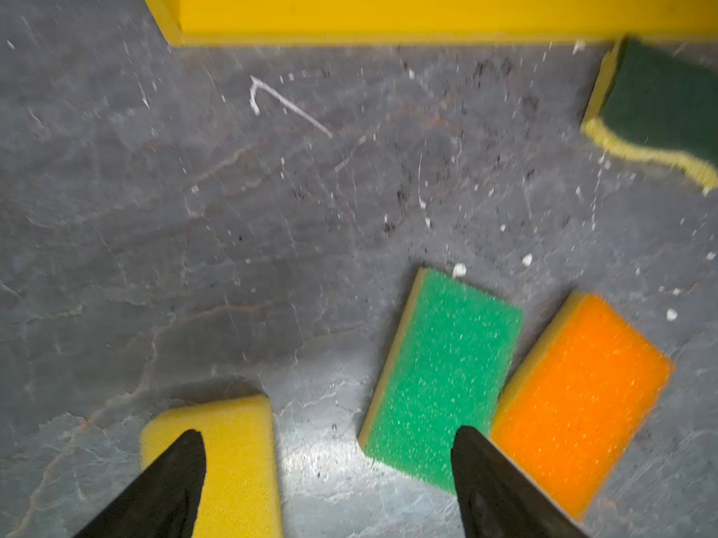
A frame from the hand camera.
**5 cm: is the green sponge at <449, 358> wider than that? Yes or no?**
yes

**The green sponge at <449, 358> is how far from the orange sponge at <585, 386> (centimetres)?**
8.9 cm

